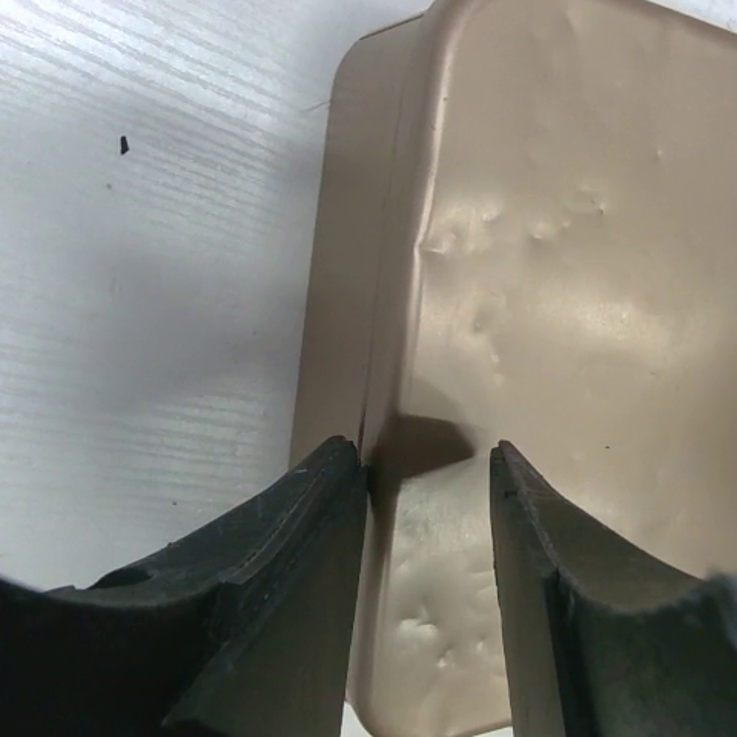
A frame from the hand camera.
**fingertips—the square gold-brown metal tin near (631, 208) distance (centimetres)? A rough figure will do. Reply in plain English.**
The square gold-brown metal tin near (631, 208) sits 8 cm from the gripper's fingertips.

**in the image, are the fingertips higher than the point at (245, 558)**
Yes.

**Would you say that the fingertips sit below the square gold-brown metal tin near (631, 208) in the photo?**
Yes.

